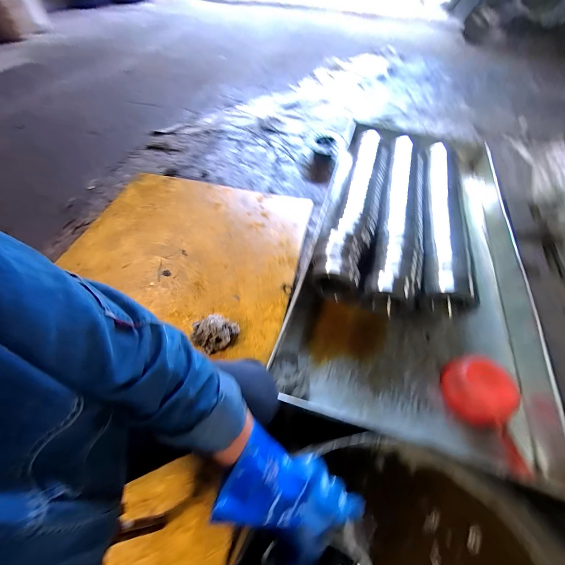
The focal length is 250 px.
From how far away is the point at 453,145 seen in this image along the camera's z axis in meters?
1.170

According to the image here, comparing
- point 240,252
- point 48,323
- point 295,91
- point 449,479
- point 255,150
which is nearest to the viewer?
point 48,323

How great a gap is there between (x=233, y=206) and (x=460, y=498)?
3.873ft

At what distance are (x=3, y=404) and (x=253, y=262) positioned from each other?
881 millimetres

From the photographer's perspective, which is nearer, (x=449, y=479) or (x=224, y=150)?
(x=449, y=479)

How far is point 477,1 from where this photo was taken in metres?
1.732

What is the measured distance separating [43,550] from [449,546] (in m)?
0.566

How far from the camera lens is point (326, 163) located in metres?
1.317

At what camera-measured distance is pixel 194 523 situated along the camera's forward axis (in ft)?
2.026

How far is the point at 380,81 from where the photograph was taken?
68.78 inches

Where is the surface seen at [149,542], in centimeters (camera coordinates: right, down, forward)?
(-31.6, 61.7, 59.7)

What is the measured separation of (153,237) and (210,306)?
40.9 centimetres

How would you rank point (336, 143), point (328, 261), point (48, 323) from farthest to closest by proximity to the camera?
point (336, 143)
point (328, 261)
point (48, 323)

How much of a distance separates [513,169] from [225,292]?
1575 mm

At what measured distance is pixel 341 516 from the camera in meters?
0.364

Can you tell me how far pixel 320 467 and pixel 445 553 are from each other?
262 mm

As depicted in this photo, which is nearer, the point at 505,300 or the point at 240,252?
the point at 505,300

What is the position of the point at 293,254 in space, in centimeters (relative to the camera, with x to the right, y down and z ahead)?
(4.4, -11.6, 104.2)

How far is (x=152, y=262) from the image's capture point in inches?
39.92

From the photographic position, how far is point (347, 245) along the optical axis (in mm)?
802

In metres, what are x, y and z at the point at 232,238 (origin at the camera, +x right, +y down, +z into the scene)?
(-0.219, -0.192, 1.109)

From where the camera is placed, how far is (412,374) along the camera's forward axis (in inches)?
28.85

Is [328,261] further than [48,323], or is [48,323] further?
[328,261]
